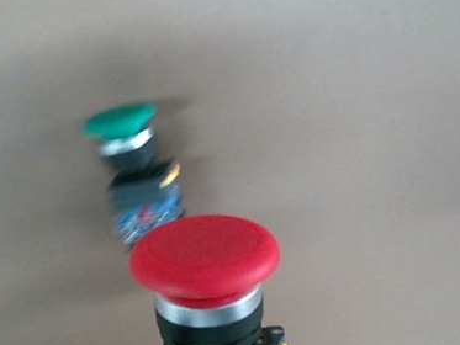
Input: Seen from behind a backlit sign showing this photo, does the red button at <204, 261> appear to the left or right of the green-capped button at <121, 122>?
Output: Left
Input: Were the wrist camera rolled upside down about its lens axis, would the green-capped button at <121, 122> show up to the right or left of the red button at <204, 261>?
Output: Right
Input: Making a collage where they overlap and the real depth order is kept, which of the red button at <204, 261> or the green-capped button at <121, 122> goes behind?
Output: The green-capped button
